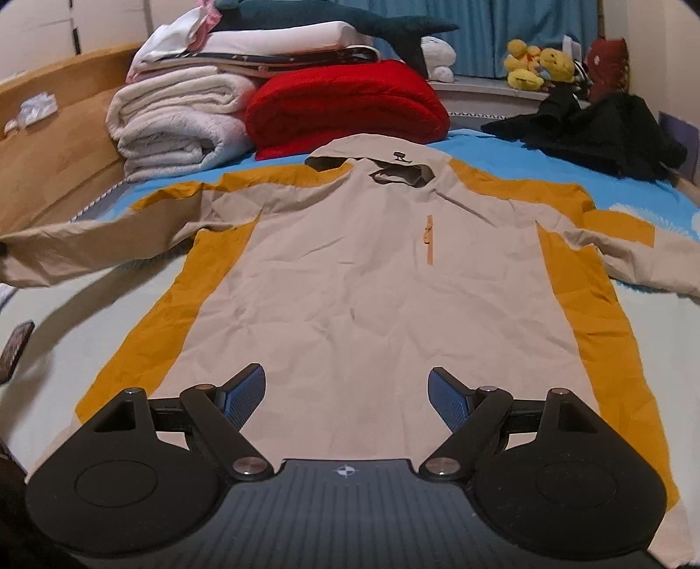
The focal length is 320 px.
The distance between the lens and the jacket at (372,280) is 39 cm.
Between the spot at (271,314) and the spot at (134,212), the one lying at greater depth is the spot at (134,212).
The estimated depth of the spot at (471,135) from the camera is 89 cm.
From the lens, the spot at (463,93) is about 110 cm away.
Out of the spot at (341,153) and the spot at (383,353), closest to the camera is the spot at (383,353).
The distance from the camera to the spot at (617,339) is 26 cm.
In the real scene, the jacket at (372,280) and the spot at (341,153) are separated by 40 cm, point to point.
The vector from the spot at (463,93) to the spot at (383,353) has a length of 126 cm.
